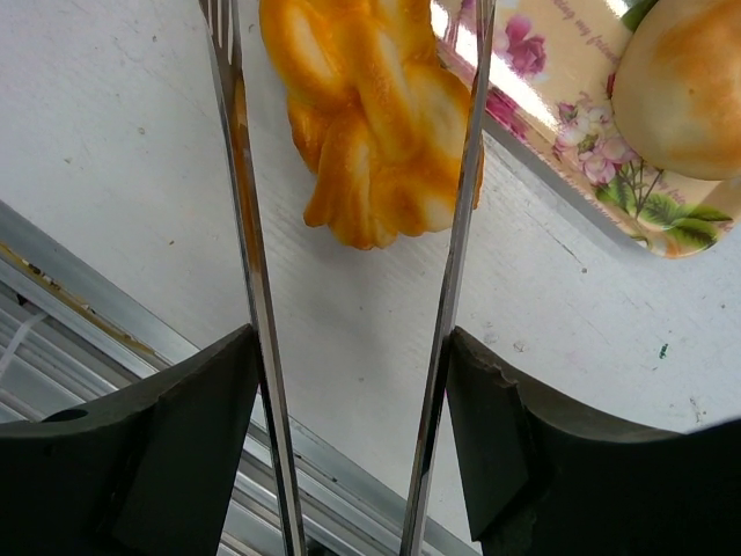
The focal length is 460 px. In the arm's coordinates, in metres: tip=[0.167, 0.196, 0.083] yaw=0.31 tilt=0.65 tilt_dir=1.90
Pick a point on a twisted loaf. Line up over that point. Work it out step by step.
Twisted loaf: pixel (371, 104)
Spot straight below the gripper: (360, 284)
Gap right in the picture ~ 0.005 m
Gap up in the picture ~ 0.075 m
Picture right, in the arm's axes = (cos(yaw), sin(yaw)) = (cos(0.31), sin(0.31)) = (0.952, 0.305)
Picture up, in the arm's axes = (-sin(yaw), cos(yaw)) = (-0.305, 0.952)
Move = gap right * picture right + gap up * picture up = 0.005 * (0.952, 0.305) + 0.075 * (-0.305, 0.952) = (-0.018, 0.073) m
New position = tip + move = (0.167, 0.196) + (-0.018, 0.073) = (0.149, 0.269) m
Length of the move = sqrt((-0.018)**2 + 0.073**2) = 0.075 m
Lined up before moving (within 0.02 m)? 0.075 >= 0.02, so no
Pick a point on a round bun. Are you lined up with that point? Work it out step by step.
Round bun: pixel (683, 87)
Spot straight below the gripper: (360, 284)
Gap right in the picture ~ 0.113 m
Gap up in the picture ~ 0.083 m
Picture right, in the arm's axes = (cos(yaw), sin(yaw)) = (cos(0.31), sin(0.31)) = (0.952, 0.305)
Picture up, in the arm's axes = (-sin(yaw), cos(yaw)) = (-0.305, 0.952)
Move = gap right * picture right + gap up * picture up = 0.113 * (0.952, 0.305) + 0.083 * (-0.305, 0.952) = (0.082, 0.113) m
New position = tip + move = (0.167, 0.196) + (0.082, 0.113) = (0.249, 0.309) m
Length of the move = sqrt(0.082**2 + 0.113**2) = 0.140 m
Lined up (within 0.02 m)? 0.140 >= 0.02, so no
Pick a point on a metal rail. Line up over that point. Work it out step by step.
Metal rail: pixel (70, 295)
Spot straight below the gripper: (360, 284)
Gap right in the picture ~ -0.145 m
Gap up in the picture ~ -0.008 m
Picture right, in the arm's axes = (cos(yaw), sin(yaw)) = (cos(0.31), sin(0.31)) = (0.952, 0.305)
Picture up, in the arm's axes = (-sin(yaw), cos(yaw)) = (-0.305, 0.952)
Move = gap right * picture right + gap up * picture up = -0.145 * (0.952, 0.305) + (-0.008) * (-0.305, 0.952) = (-0.136, -0.052) m
New position = tip + move = (0.167, 0.196) + (-0.136, -0.052) = (0.031, 0.144) m
Length of the move = sqrt((-0.136)**2 + (-0.052)**2) = 0.146 m
Lined up before moving (within 0.02 m)? 0.146 >= 0.02, so no
